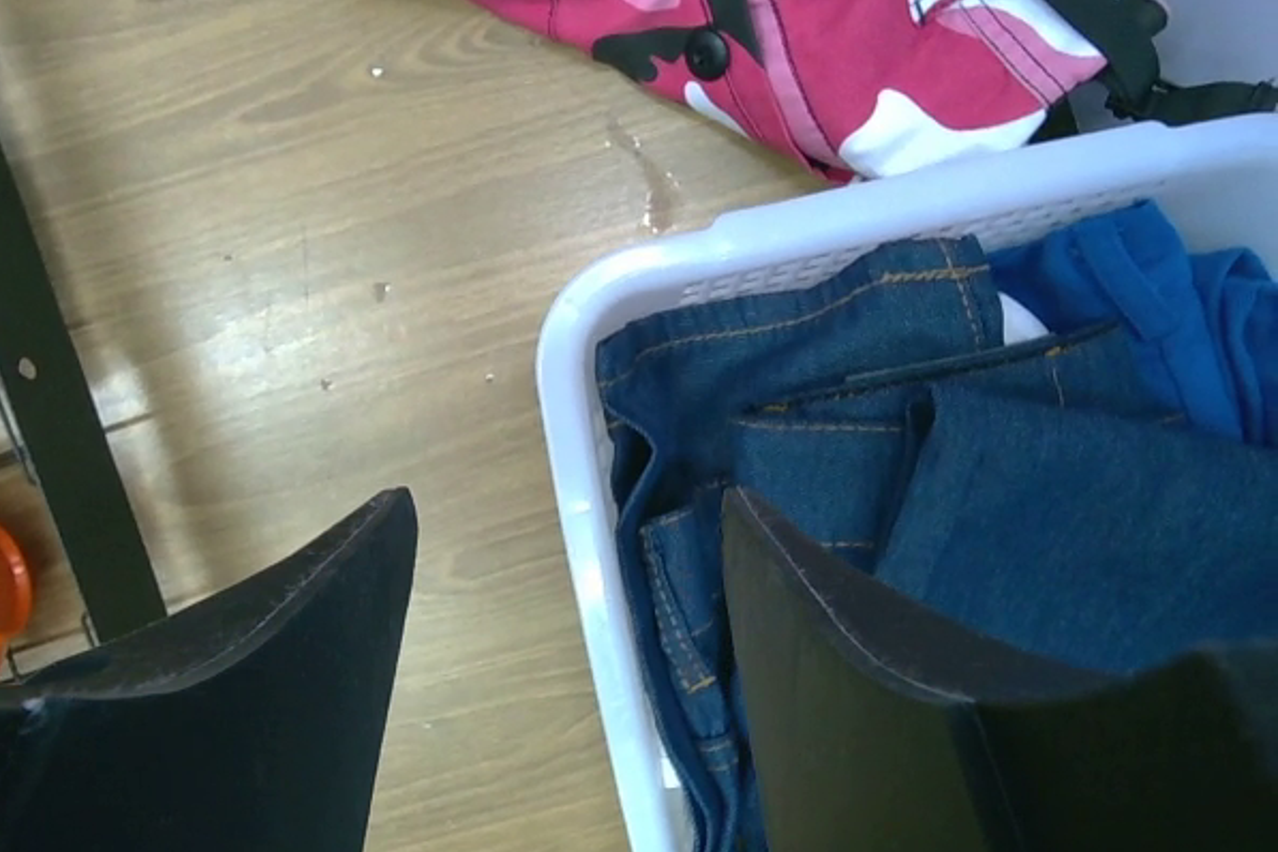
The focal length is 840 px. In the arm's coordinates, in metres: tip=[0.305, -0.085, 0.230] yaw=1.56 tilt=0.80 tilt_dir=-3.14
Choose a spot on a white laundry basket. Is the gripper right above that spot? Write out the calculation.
White laundry basket: pixel (1214, 170)
Going straight down, the gripper lands at: (585, 439)
Offset right in the image: about 0.197 m
Offset up in the image: about 0.080 m
Image right, in the arm's axes = (cos(yaw), sin(yaw)) = (cos(1.56), sin(1.56)) = (0.011, 1.000)
Image up, in the arm's axes = (-sin(yaw), cos(yaw)) = (-1.000, 0.011)
Move = offset right * image right + offset up * image up = 0.197 * (0.011, 1.000) + 0.080 * (-1.000, 0.011) = (-0.078, 0.198) m
Goal = tip + move = (0.305, -0.085) + (-0.078, 0.198) = (0.227, 0.113) m
Length of the move = sqrt((-0.078)^2 + 0.198^2) = 0.213 m
Lined up (within 0.02 m)? 0.213 >= 0.02, so no
